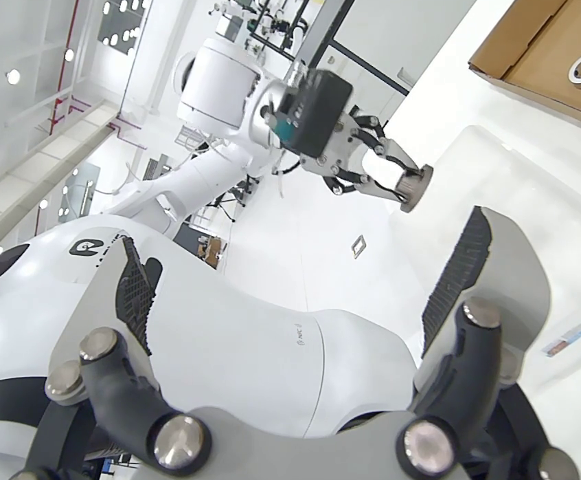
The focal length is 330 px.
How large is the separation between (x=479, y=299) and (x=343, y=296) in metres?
1.860

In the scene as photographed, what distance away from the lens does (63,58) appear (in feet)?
15.511

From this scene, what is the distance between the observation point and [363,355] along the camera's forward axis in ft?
1.632

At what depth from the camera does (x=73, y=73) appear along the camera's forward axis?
4948 millimetres

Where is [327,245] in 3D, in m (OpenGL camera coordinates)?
(0.228, -0.051, -2.302)

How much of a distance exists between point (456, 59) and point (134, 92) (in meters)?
5.727

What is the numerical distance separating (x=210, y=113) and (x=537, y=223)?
17.20 inches

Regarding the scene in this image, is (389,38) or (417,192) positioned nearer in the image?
(417,192)

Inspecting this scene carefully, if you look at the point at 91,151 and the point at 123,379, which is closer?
the point at 123,379

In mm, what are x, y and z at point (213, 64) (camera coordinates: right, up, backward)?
(-89, 191, -355)

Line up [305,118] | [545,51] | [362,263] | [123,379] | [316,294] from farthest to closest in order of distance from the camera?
1. [316,294]
2. [362,263]
3. [545,51]
4. [305,118]
5. [123,379]

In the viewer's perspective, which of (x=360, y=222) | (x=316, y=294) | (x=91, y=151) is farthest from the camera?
(x=91, y=151)

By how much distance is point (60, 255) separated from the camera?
14.80 inches

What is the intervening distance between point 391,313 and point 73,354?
4.883 ft

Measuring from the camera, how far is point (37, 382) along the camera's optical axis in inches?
12.44

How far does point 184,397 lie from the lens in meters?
0.370

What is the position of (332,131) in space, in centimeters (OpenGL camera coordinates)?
(3.0, 8.7, -26.2)

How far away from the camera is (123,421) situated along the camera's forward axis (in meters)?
0.067

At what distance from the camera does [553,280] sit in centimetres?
36.8

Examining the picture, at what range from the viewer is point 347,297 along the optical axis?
1.845 meters

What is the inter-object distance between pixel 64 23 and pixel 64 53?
44.0 cm

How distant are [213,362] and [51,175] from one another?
554.1cm
